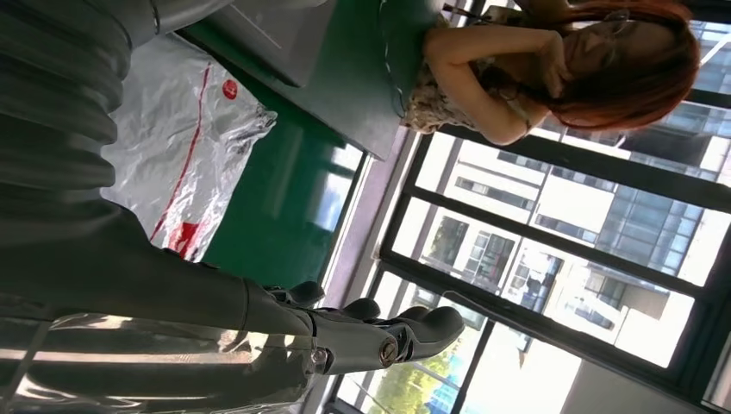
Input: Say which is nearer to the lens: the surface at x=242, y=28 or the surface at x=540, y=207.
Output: The surface at x=242, y=28, it seems.
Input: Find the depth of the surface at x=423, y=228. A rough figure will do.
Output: About 2.3 m.
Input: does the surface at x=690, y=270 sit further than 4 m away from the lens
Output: no
